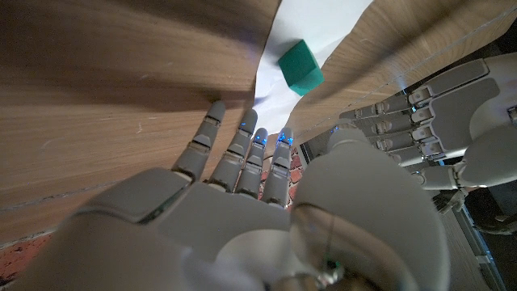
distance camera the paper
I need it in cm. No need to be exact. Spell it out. Twelve centimetres
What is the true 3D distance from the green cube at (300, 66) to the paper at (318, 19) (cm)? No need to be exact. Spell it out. Three centimetres
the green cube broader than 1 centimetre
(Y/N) Y
